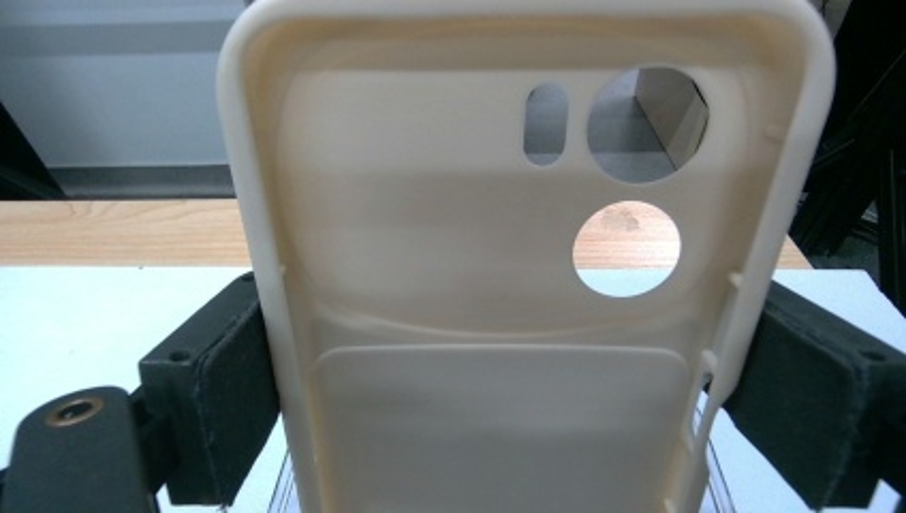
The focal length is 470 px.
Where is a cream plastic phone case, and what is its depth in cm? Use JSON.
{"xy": [513, 268], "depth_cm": 7.2}
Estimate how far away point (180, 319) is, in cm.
24.1
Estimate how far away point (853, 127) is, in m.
0.925
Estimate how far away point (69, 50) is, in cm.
119.7
